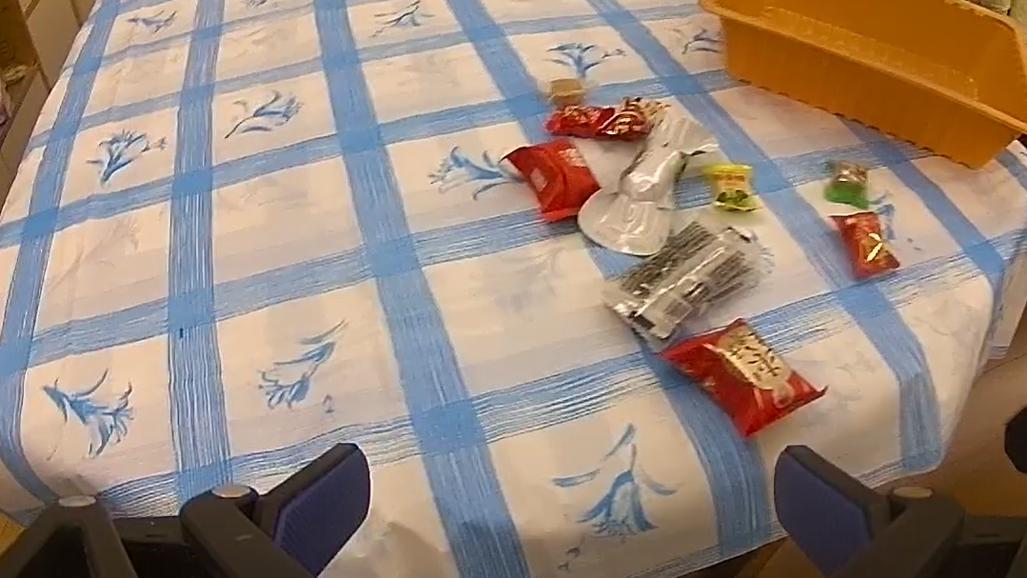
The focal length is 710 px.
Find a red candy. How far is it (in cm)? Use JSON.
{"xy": [736, 368], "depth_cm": 31.1}
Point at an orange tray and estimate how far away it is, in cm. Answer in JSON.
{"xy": [831, 7], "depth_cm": 60.6}
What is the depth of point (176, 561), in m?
0.084
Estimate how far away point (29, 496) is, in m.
0.290
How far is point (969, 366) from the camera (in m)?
0.378
